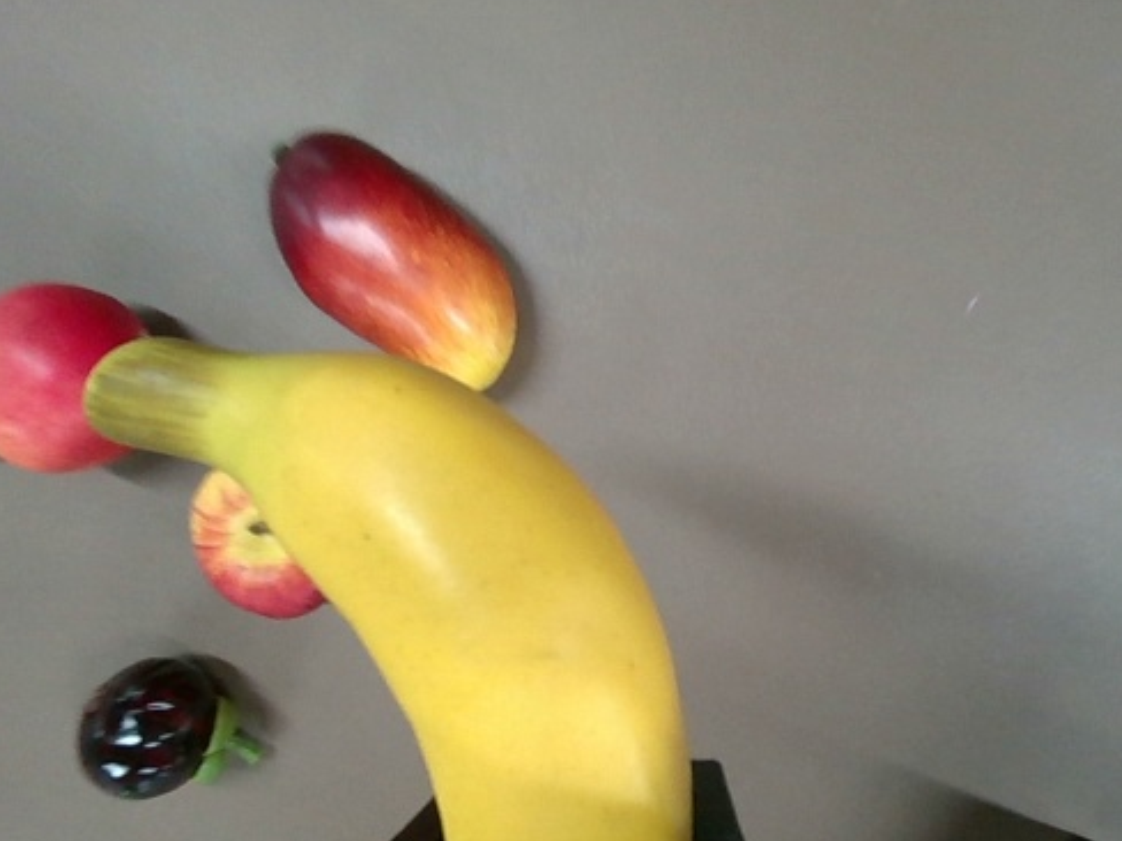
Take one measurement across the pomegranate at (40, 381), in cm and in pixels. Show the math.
Actual size ≈ 7.5 cm
Opposite edges: (29, 471), (54, 284)
Size in the image = √((54 − 29)² + (471 − 284)²) = 189 px
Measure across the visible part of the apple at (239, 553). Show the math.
Actual size ≈ 6.0 cm
Opposite edges: (196, 492), (285, 617)
Size in the image = √((285 − 196)² + (617 − 492)²) = 153 px
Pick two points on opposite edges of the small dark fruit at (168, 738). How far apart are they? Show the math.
Actual size ≈ 5.7 cm
Opposite edges: (148, 660), (181, 787)
Size in the image = √((181 − 148)² + (787 − 660)²) = 131 px
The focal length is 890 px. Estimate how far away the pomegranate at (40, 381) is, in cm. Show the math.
Depth = focal length × actual size / size in the image = 890 × 7.5 / 189 = 35.3 cm
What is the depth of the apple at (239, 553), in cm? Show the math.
Depth = focal length × actual size / size in the image = 890 × 6.0 / 153 = 34.9 cm
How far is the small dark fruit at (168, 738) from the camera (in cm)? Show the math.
Depth = focal length × actual size / size in the image = 890 × 5.7 / 131 = 38.7 cm
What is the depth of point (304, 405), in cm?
11.2
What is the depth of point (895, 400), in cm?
38.6
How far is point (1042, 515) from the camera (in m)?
0.389
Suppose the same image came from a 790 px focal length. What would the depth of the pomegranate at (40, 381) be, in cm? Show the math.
Depth = focal length × actual size / size in the image = 790 × 7.5 / 189 = 31.3 cm
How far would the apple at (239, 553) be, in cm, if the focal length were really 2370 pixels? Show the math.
Depth = focal length × actual size / size in the image = 2370 × 6.0 / 153 = 92.9 cm
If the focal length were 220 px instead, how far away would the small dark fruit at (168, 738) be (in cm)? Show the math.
Depth = focal length × actual size / size in the image = 220 × 5.7 / 131 = 9.6 cm
